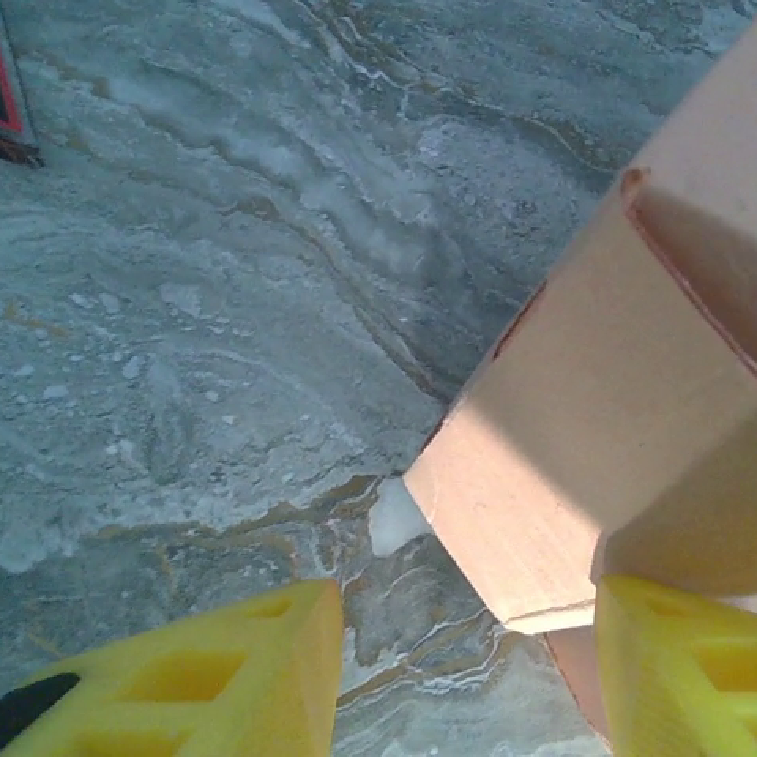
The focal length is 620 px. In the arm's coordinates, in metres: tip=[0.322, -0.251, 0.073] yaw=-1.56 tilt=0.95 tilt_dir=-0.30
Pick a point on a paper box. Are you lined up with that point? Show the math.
Paper box: pixel (689, 418)
Spot straight below the gripper: (369, 631)
Gap right in the image ≈ 0.008 m
Gap up in the image ≈ 0.017 m
Image right, in the arm's axes = (cos(yaw), sin(yaw)) = (cos(-1.56), sin(-1.56)) = (0.011, -1.000)
Image up, in the arm's axes = (-sin(yaw), cos(yaw)) = (1.000, 0.011)
Move = gap right * image right + gap up * image up = 0.008 * (0.011, -1.000) + 0.017 * (1.000, 0.011) = (0.017, -0.008) m
New position = tip + move = (0.322, -0.251) + (0.017, -0.008) = (0.339, -0.259) m
Distance to move = sqrt(0.017^2 + (-0.008)^2) = 0.019 m
Lined up (within 0.02 m)? 0.019 < 0.02, so yes
